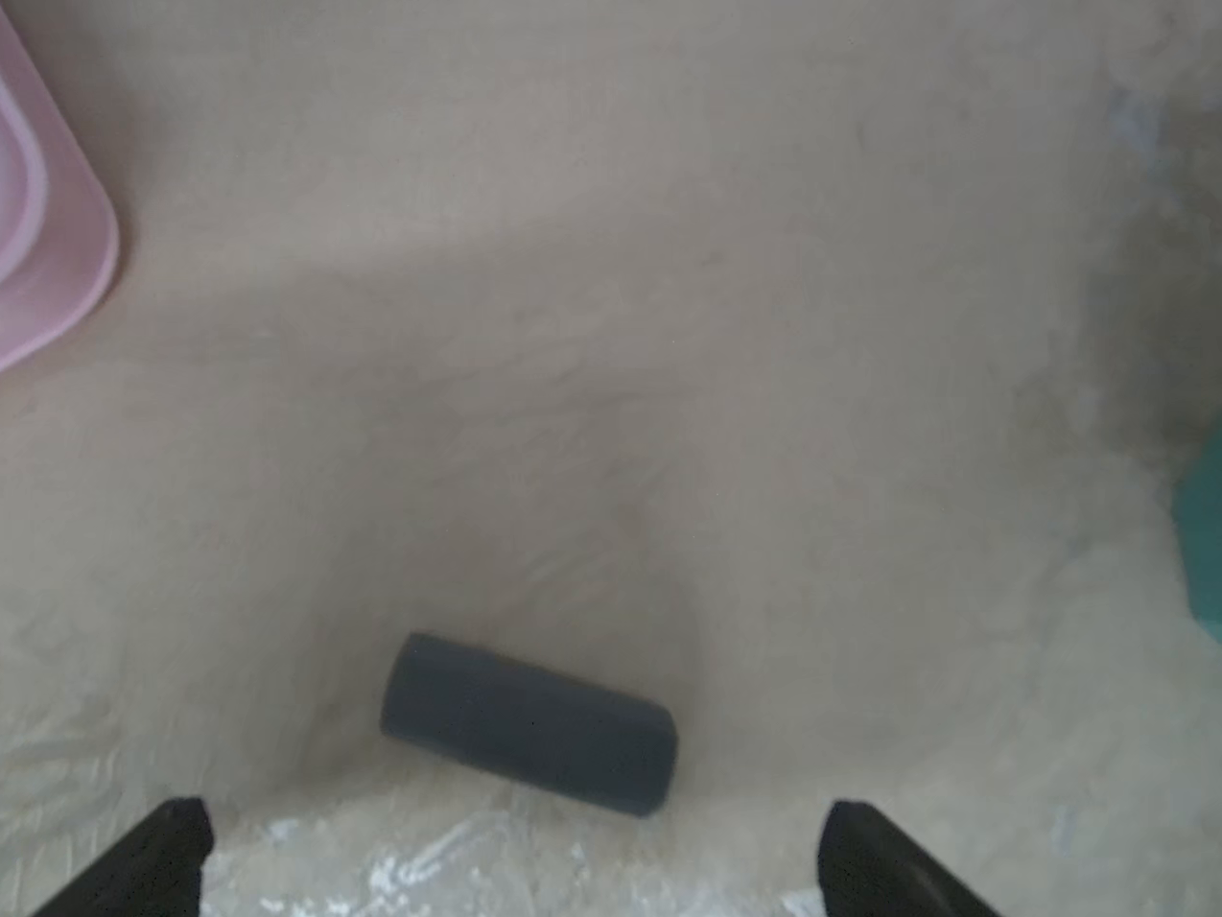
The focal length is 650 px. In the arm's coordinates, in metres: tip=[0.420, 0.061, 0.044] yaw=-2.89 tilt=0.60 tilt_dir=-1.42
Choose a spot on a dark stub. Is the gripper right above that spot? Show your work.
Dark stub: pixel (526, 738)
Spot straight below the gripper: (509, 790)
Error right in the image ≈ 0.003 m
Error up in the image ≈ 0.008 m
Image right, in the arm's axes = (cos(yaw), sin(yaw)) = (cos(-2.89), sin(-2.89)) = (-0.969, -0.249)
Image up, in the arm's axes = (-sin(yaw), cos(yaw)) = (0.249, -0.969)
Move = error right × image right + error up × image up = 0.003 × (-0.969, -0.249) + 0.008 × (0.249, -0.969) = (-0.001, -0.008) m
New position = tip + move = (0.420, 0.061) + (-0.001, -0.008) = (0.419, 0.053) m
Distance to move = √((-0.001)² + (-0.008)²) = 0.008 m
Lined up (within 0.02 m)? 0.008 < 0.02, so yes
